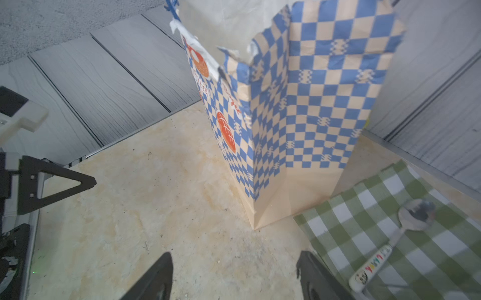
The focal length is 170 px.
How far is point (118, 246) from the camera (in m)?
0.311
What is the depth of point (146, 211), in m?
0.342
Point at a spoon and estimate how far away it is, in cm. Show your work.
Location: (416, 214)
Edges: (350, 278), (431, 202)
Size in pixels = sqrt((431 - 350)**2 + (278 - 202)**2) = 111 px
True size ~ 16.5 cm
Distance from the camera = focal length * true size / size in pixels = 170 * 16.5 / 111 = 25.3 cm
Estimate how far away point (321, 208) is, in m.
0.284
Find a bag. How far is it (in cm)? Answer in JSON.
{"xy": [289, 90], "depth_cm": 15.5}
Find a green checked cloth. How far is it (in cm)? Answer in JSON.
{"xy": [431, 268], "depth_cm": 21.8}
